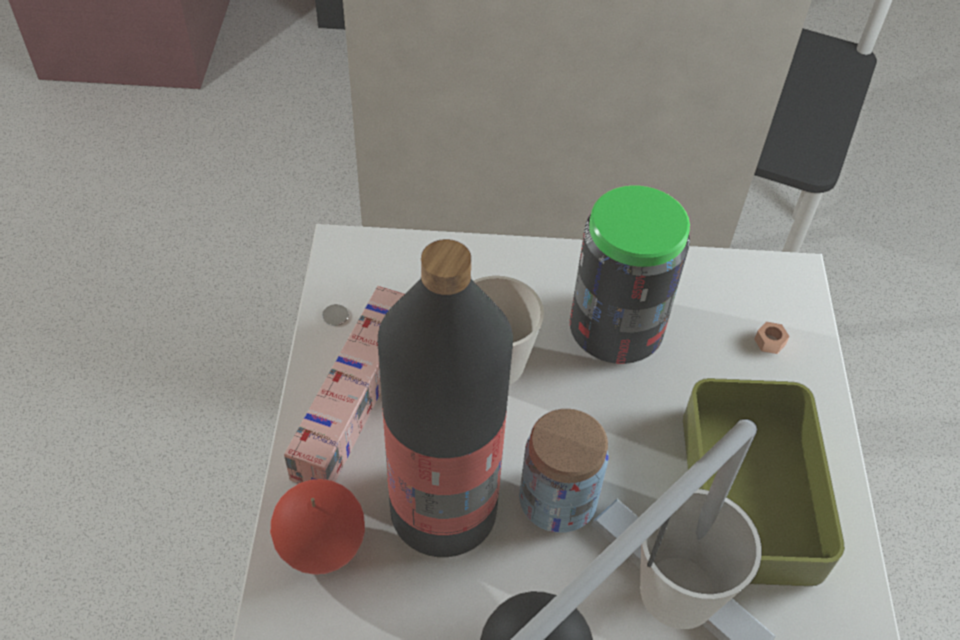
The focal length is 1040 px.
The estimated depth of the bottle at (x=444, y=404) from the camera is 0.65 m.
The estimated depth of the nut at (x=769, y=343) from the camera is 0.95 m.
The estimated depth of the jar at (x=563, y=470) from the camera is 0.77 m.
The estimated depth of the box at (x=342, y=400) from the camera is 0.87 m.
